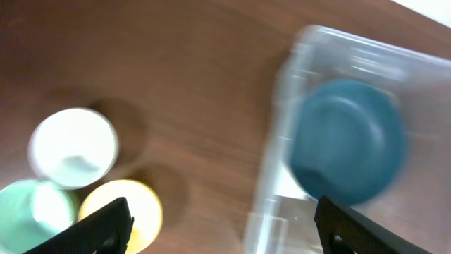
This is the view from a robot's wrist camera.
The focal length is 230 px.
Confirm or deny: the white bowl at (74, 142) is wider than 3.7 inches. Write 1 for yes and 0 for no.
1
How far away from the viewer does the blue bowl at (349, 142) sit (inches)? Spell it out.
sixteen inches
